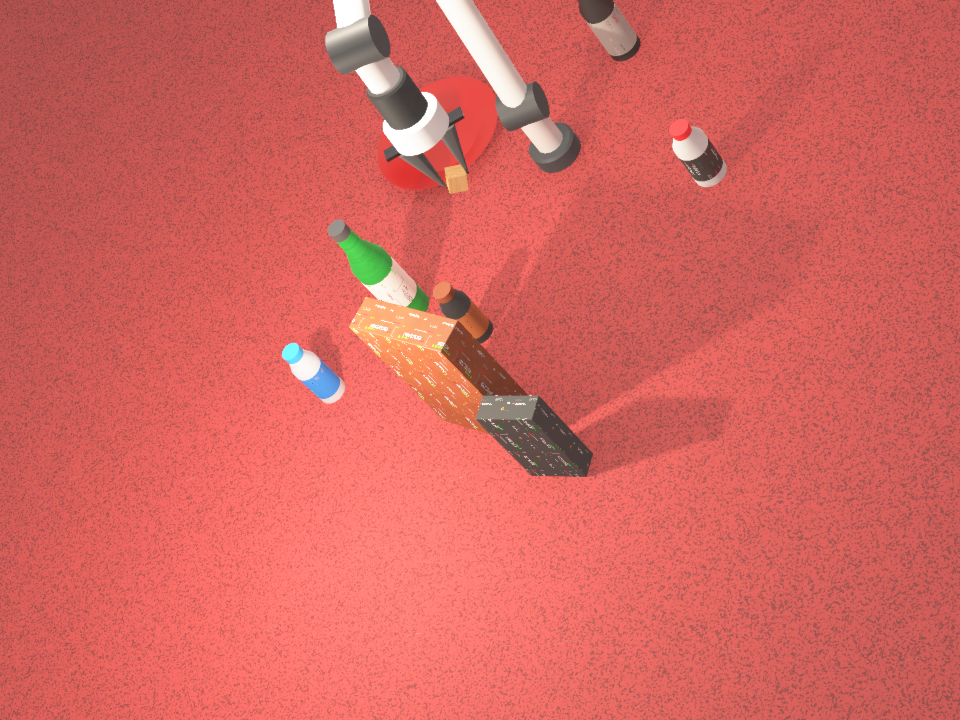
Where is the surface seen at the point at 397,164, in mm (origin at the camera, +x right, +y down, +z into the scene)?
(-136, -321, 3612)

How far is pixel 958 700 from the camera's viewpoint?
2.666 m

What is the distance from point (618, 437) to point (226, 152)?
108.7 centimetres

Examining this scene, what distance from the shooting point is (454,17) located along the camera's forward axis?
10.603 ft

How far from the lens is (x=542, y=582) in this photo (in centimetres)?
305.5

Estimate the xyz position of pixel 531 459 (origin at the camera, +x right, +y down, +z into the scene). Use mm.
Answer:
(73, 141, 3107)

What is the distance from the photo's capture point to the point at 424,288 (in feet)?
11.336

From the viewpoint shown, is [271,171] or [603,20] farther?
[271,171]

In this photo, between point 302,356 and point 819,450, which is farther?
point 302,356

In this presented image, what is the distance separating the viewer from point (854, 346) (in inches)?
118.26

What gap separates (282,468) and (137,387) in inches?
15.22

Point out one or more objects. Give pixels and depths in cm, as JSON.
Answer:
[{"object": "bottle", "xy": [314, 373], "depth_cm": 336.7}]

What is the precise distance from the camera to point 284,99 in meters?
3.856

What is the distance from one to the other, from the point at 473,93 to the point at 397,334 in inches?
27.71

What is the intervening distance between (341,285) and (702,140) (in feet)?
2.210

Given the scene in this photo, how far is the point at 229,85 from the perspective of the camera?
3.950 m

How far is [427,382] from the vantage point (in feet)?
10.336

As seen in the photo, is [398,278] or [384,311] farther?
[398,278]
